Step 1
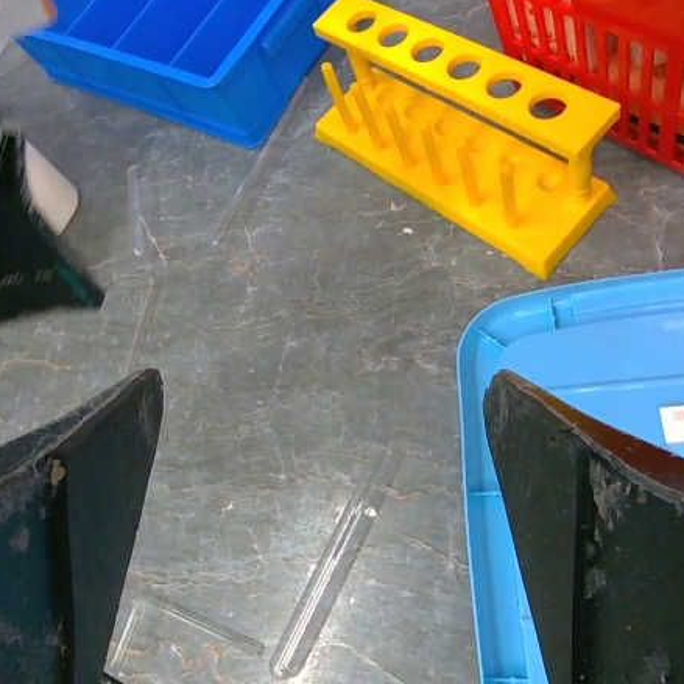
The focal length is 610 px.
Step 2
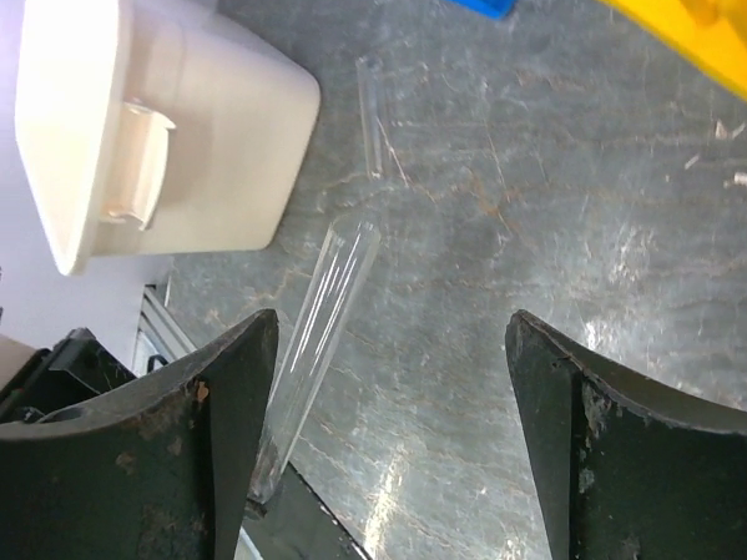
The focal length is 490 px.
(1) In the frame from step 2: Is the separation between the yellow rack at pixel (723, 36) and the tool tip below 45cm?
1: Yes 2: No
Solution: 1
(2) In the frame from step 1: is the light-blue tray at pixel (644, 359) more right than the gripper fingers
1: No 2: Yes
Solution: 2
